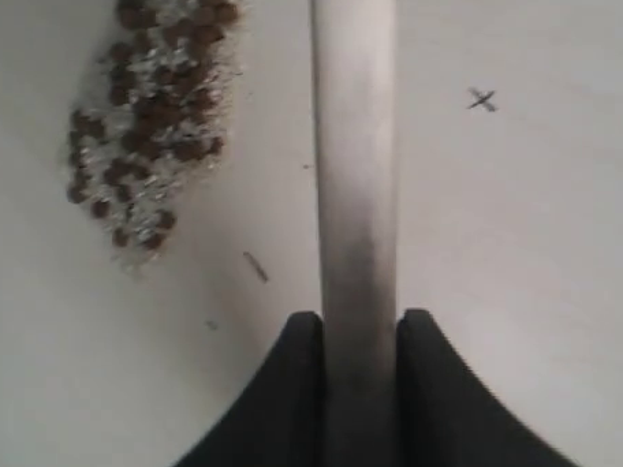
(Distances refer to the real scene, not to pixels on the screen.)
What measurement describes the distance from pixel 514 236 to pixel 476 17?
71 millimetres

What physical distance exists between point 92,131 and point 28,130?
0.135ft

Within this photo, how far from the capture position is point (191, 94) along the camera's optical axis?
9.91 inches

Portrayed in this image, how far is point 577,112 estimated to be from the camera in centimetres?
19.9

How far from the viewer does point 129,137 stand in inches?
10.50

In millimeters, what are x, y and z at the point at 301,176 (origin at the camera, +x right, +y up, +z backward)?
(-4, 21, -244)

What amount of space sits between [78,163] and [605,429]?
22.0 centimetres

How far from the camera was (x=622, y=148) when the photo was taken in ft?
0.641

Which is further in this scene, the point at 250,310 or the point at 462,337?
the point at 250,310

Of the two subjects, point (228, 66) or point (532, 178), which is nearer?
point (532, 178)

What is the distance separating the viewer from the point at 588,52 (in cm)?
19.6

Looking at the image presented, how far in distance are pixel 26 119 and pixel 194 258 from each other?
0.331ft

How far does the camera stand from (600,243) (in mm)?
202

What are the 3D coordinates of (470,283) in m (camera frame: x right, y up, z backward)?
(0.053, -0.016, -0.222)

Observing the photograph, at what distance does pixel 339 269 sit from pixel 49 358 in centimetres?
25.8

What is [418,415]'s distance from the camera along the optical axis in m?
0.092

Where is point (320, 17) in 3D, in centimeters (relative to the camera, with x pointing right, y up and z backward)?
(0.1, 2.6, -7.9)

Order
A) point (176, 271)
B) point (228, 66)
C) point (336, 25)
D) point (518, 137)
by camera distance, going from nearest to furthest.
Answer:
point (336, 25) → point (518, 137) → point (228, 66) → point (176, 271)

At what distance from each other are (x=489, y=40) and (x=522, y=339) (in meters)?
0.096

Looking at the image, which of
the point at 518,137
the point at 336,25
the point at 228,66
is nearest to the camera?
the point at 336,25

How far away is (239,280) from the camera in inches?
10.33

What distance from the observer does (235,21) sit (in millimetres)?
243
